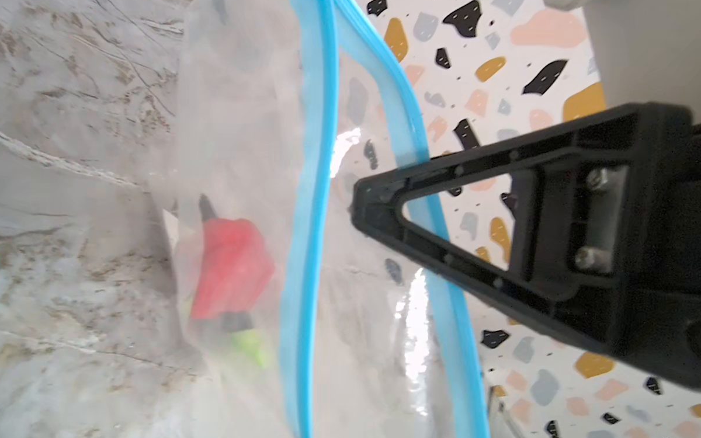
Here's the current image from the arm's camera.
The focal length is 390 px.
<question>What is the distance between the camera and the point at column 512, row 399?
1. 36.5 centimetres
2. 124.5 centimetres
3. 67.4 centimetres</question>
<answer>3</answer>
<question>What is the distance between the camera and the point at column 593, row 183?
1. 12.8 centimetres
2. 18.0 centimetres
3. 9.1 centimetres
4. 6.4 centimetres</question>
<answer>1</answer>
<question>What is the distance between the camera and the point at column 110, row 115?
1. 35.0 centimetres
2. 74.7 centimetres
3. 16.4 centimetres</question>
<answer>1</answer>
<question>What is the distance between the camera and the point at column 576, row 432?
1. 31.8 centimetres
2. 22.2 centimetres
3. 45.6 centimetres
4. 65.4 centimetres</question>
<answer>4</answer>
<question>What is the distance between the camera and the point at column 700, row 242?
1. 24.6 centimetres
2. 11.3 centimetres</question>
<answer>2</answer>
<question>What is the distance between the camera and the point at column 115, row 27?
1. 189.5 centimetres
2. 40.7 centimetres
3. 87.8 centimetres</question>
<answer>2</answer>
